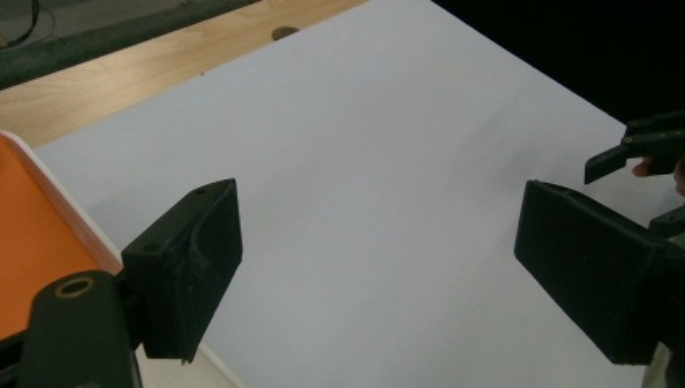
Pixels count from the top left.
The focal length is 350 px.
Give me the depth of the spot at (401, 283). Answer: ~0.298 m
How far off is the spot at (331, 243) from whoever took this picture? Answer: ~0.304 m
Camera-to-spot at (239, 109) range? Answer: ~0.362 m
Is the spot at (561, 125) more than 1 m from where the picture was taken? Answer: no
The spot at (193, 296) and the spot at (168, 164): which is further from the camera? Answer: the spot at (168, 164)
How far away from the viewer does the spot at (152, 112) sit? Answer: ~0.336 m
